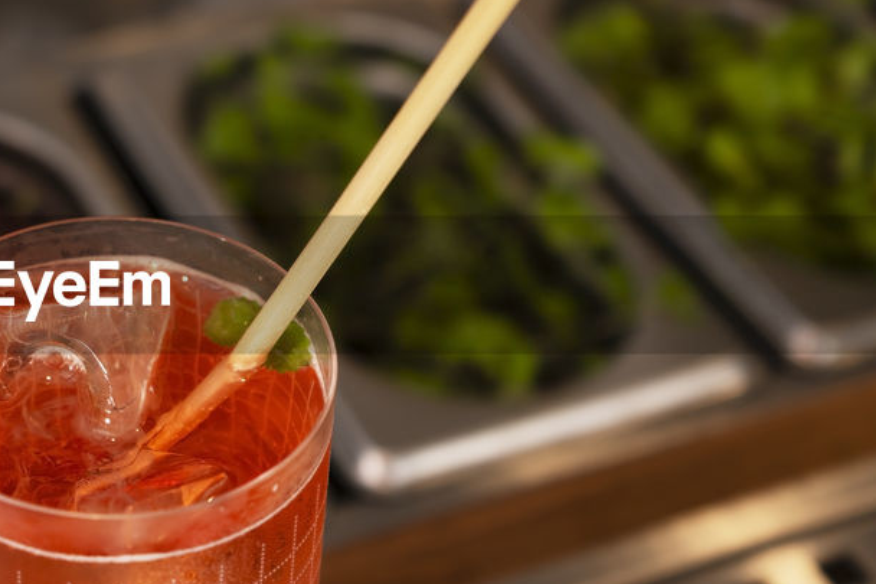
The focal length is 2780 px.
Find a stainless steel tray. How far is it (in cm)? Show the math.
Location: (382, 407)
Edges: (101, 68), (626, 428)
Apparent span = sqrt((626 - 101)**2 + (428 - 68)**2) = 637 px
Real span ~ 16.5 cm
Distance = focal length * real span / apparent span = 2780 * 16.5 / 637 = 72.0 cm
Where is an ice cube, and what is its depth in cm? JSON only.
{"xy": [65, 358], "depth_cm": 48.1}
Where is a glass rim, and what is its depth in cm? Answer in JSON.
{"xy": [105, 516], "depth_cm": 44.4}
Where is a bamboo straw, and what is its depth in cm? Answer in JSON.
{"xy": [401, 131], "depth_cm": 43.4}
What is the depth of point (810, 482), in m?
0.699
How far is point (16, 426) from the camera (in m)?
0.480
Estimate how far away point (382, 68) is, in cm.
84.6
